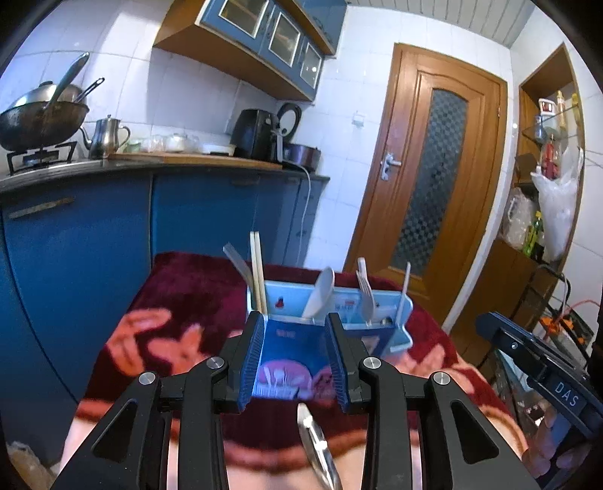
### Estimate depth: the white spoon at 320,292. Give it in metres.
Depth: 0.229 m.

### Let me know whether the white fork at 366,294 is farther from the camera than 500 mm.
no

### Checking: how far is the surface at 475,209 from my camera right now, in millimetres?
Roughly 1142 mm from the viewpoint.

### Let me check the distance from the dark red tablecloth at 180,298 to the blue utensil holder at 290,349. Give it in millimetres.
That's roughly 234 mm.

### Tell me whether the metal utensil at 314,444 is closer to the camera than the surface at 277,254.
yes

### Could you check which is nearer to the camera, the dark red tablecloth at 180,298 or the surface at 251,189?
That would be the dark red tablecloth at 180,298.

